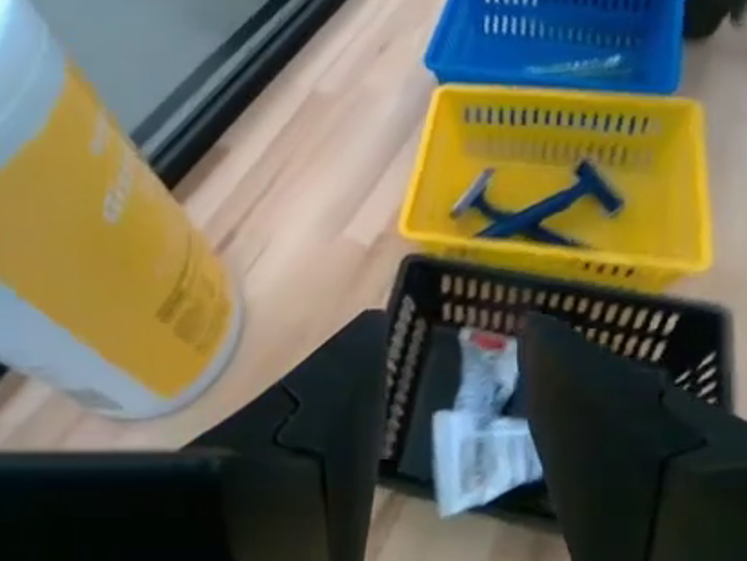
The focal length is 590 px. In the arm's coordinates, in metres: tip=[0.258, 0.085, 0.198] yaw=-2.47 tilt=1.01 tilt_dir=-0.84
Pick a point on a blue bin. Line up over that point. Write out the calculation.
Blue bin: pixel (544, 26)
Spot straight below the gripper: (471, 550)
Gap right in the image ≈ 0.082 m
Gap up in the image ≈ 0.345 m
Image right, in the arm's axes = (cos(yaw), sin(yaw)) = (cos(-2.47), sin(-2.47)) = (-0.783, -0.622)
Image up, in the arm's axes = (-sin(yaw), cos(yaw)) = (0.622, -0.783)
Move = gap right × image right + gap up × image up = 0.082 × (-0.783, -0.622) + 0.345 × (0.622, -0.783) = (0.150, -0.321) m
New position = tip + move = (0.258, 0.085) + (0.150, -0.321) = (0.408, -0.236) m
Distance to move = √(0.150² + (-0.321)²) = 0.354 m
Lined up before moving (within 0.02 m)? 0.354 ≥ 0.02, so no
